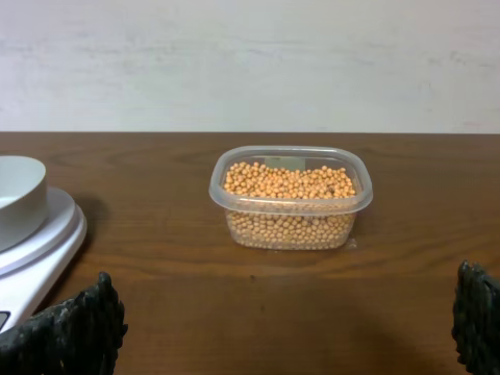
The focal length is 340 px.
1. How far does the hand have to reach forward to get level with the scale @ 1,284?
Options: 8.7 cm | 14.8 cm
14.8 cm
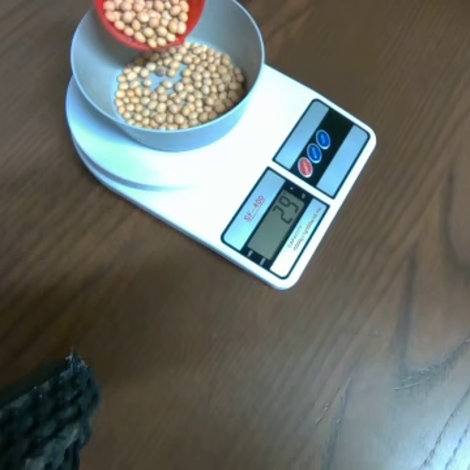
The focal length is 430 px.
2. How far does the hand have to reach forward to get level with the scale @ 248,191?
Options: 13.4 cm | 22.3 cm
22.3 cm
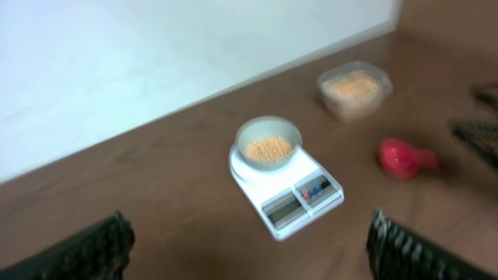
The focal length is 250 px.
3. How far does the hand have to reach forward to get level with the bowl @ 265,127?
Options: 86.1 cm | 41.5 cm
41.5 cm
